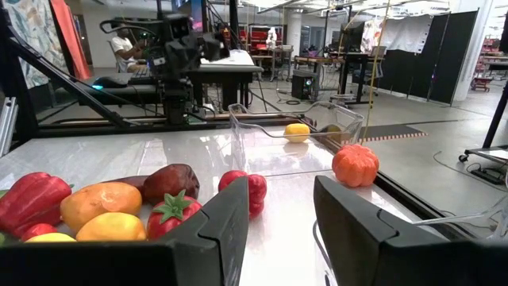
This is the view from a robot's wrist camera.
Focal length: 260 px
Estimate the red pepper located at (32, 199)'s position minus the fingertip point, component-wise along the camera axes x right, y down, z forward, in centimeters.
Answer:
-27.9, 4.6, 19.7
